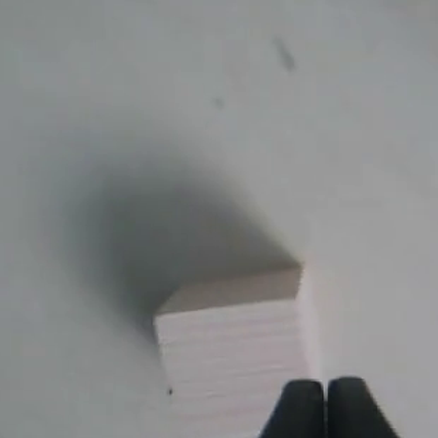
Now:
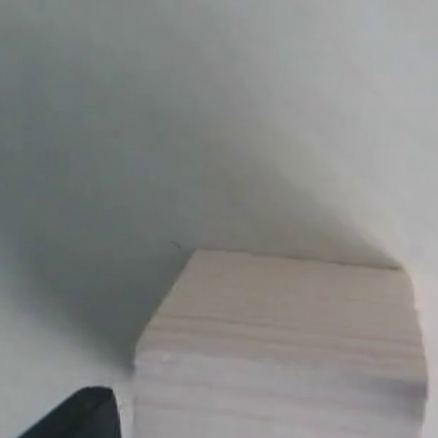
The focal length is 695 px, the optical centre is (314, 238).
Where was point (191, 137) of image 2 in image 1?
[202, 204]
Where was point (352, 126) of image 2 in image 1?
[288, 211]
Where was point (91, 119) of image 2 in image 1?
[150, 186]
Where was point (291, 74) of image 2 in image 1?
[261, 179]
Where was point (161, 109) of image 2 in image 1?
[189, 187]
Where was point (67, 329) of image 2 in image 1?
[107, 304]
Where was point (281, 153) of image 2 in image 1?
[249, 219]
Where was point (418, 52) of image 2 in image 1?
[327, 179]
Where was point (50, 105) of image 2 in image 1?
[130, 176]
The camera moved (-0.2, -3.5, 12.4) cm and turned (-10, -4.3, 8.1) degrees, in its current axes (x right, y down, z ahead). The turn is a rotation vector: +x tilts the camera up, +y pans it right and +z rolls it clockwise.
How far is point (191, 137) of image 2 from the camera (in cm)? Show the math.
Same point in image 1: (202, 204)
Lens distortion: small
Corrected for the turn = (202, 204) rotated by (10, 4.3, -8.1) degrees = (241, 94)
Disparity in x = 241 - 191 = 50 px
Pixels from centre = 241 - 314 = -73 px
Depth = (focal length × move right - pixels from centre × move ahead) / disparity = (695 × (-0.2) - (-73) × 12.4) / 50 = (-139 - (-905.2)) / 50 = 766.2 / 50 = 15.3 cm
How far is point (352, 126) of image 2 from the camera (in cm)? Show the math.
Same point in image 1: (288, 211)
Lens distortion: small
Corrected for the turn = (288, 211) rotated by (10, 4.3, -8.1) degrees = (328, 88)
Disparity in y = 88 - 126 = -38 px
Pixels from centre = 88 - 238 = -150 px
Depth = (focal length × move down - pixels from centre × move ahead) / disparity = (695 × (-3.5) - (-150) × 12.4) / (-38) = (-2432.5 - (-1860)) / (-38) = -572.5 / (-38) = 15.1 cm
